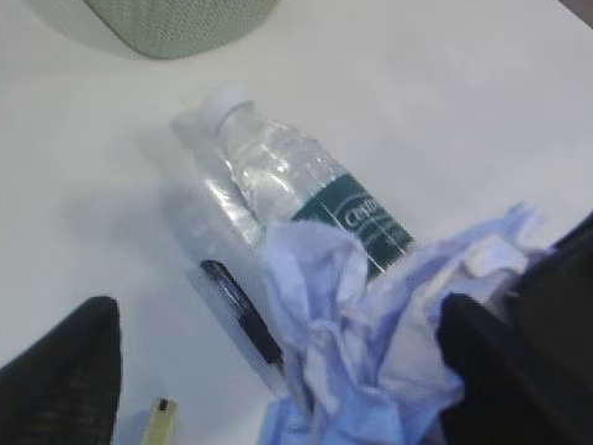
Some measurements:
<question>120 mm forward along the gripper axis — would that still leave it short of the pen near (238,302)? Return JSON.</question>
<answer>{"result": true}</answer>
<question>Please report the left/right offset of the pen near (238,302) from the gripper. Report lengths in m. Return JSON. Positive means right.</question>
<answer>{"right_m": -0.02}</answer>
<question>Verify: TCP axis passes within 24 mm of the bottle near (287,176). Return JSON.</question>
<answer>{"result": false}</answer>
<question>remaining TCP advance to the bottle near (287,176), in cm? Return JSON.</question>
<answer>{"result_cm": 23}</answer>
